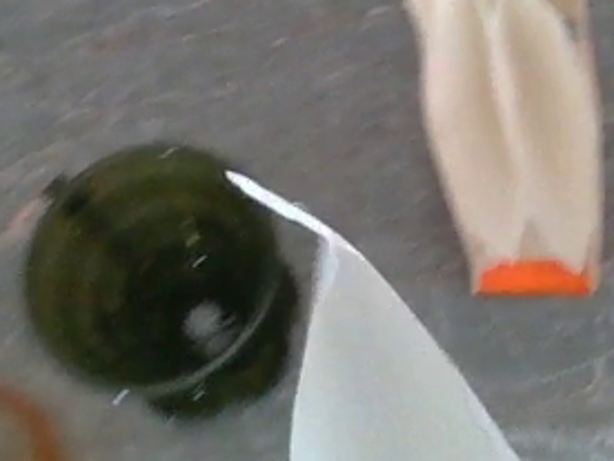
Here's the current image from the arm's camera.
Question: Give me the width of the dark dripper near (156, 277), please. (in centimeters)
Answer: 10.1 cm

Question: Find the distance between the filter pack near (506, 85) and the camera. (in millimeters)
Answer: 326 mm

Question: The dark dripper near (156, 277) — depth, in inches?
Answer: 15.5 in

